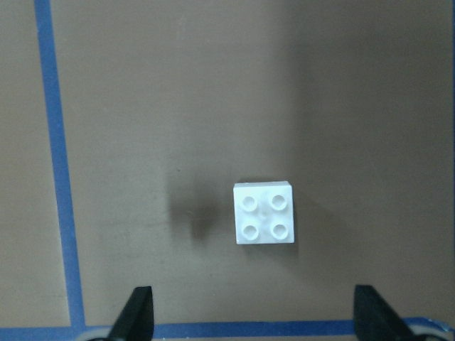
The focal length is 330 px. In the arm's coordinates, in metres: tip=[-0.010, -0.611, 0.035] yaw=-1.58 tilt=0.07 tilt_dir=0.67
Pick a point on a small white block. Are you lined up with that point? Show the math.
Small white block: pixel (263, 204)
Where the gripper would land: (253, 261)
Gap right in the picture ~ 0.006 m
Gap up in the picture ~ 0.038 m
Picture right, in the arm's axes = (cos(yaw), sin(yaw)) = (cos(-1.58), sin(-1.58)) = (-0.009, -1.000)
Picture up, in the arm's axes = (-sin(yaw), cos(yaw)) = (1.000, -0.009)
Move = gap right * picture right + gap up * picture up = 0.006 * (-0.009, -1.000) + 0.038 * (1.000, -0.009) = (0.038, -0.006) m
New position = tip + move = (-0.010, -0.611) + (0.038, -0.006) = (0.028, -0.617) m
Length of the move = sqrt(0.038**2 + (-0.006)**2) = 0.038 m
Lined up (within 0.02 m)? 0.038 >= 0.02, so no
